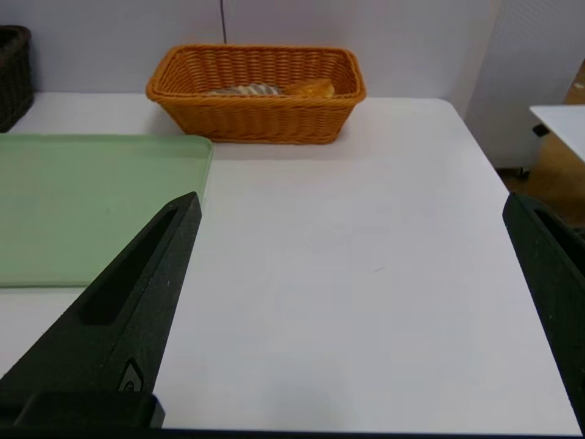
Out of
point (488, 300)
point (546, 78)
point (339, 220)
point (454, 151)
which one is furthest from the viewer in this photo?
point (546, 78)

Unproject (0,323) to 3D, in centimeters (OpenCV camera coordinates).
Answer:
(-25.5, 9.1, 36.0)

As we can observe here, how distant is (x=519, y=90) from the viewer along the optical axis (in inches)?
63.39

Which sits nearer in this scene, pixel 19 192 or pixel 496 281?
pixel 496 281

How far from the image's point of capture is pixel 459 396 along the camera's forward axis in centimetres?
30.6

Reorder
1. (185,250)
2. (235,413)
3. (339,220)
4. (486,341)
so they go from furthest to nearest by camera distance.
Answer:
(339,220) → (486,341) → (235,413) → (185,250)

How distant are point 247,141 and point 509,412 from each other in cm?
48.0

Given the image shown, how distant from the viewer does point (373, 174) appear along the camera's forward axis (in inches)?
22.02

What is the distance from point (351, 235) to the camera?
1.499 feet

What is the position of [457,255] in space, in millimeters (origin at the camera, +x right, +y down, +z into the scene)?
(185, 41, 433)

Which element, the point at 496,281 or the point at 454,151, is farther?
the point at 454,151

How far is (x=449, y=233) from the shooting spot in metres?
0.464

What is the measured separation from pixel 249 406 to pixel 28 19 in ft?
2.324

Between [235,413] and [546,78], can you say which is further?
[546,78]

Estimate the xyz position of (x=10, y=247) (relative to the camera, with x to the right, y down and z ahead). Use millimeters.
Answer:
(-292, 29, 426)

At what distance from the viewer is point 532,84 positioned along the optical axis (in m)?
1.589

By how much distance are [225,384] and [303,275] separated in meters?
0.133

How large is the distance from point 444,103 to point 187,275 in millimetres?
610

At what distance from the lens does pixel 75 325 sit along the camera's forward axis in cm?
7.8

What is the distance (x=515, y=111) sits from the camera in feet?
5.487

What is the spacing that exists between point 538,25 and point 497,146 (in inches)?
20.56

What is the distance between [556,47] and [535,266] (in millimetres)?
1825

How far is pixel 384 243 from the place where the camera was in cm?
44.7
